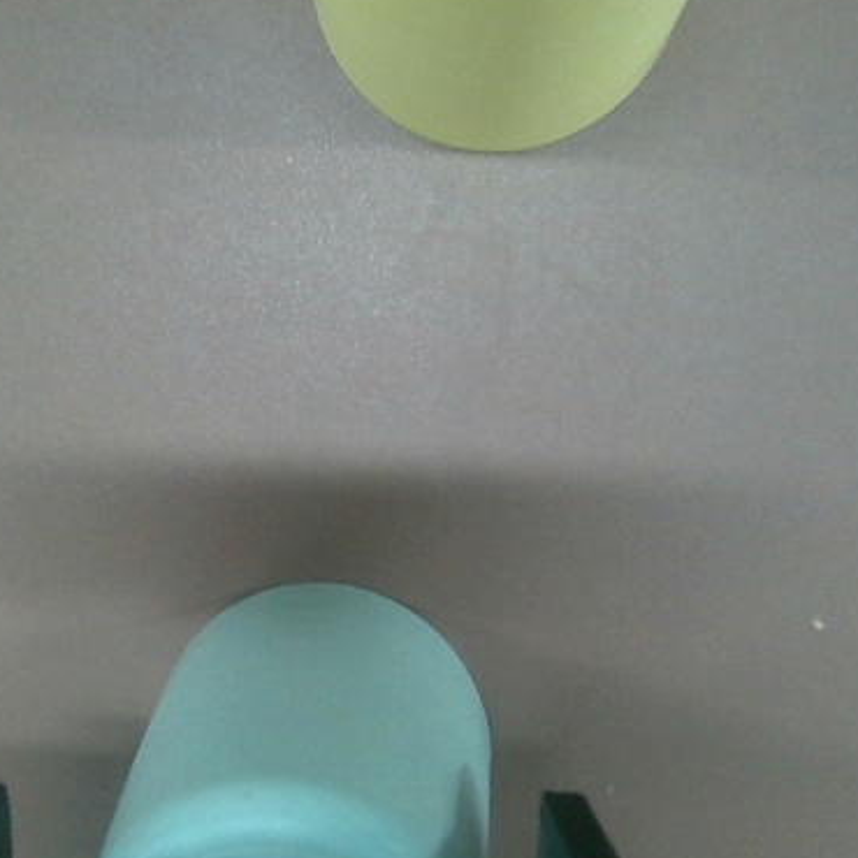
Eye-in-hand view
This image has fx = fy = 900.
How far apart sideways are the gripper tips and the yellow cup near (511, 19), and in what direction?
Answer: Right by 4 centimetres.
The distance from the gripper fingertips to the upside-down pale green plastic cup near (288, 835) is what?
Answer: About 5 centimetres.
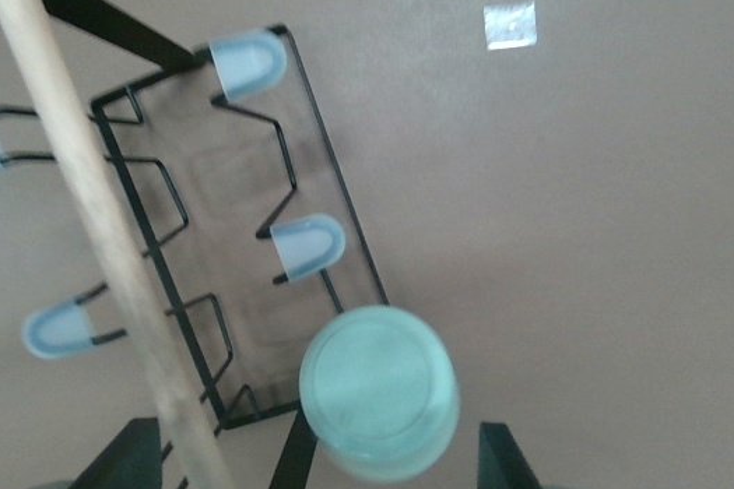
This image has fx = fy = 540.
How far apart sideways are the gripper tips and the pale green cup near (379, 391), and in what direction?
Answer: Right by 2 centimetres.
